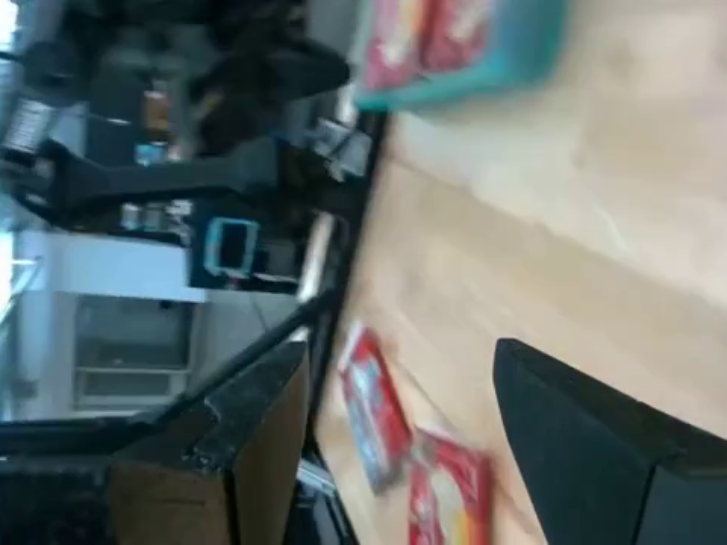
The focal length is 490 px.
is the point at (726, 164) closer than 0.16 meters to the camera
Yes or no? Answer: No
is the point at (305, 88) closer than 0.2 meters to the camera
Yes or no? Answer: No
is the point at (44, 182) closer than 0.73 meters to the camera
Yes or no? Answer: Yes
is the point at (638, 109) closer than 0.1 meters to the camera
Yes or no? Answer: No
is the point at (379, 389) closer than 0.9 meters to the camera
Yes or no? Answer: Yes
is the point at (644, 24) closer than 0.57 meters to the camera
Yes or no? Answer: Yes
